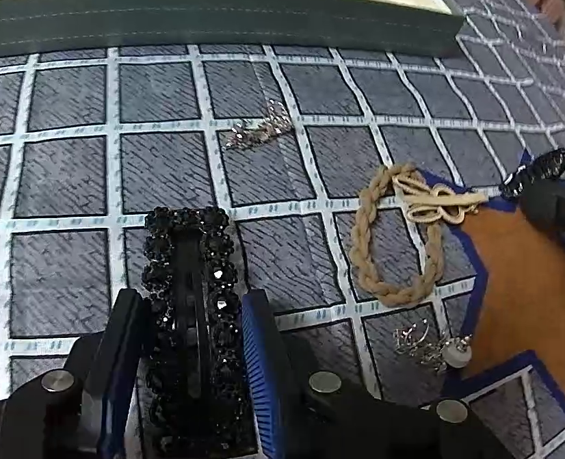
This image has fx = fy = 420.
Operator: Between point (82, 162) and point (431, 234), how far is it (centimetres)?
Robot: 14.2 centimetres.
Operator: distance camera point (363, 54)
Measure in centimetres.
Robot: 22.5 centimetres.
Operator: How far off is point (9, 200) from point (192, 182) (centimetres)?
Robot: 6.9 centimetres.
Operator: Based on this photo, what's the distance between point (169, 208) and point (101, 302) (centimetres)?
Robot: 4.0 centimetres.
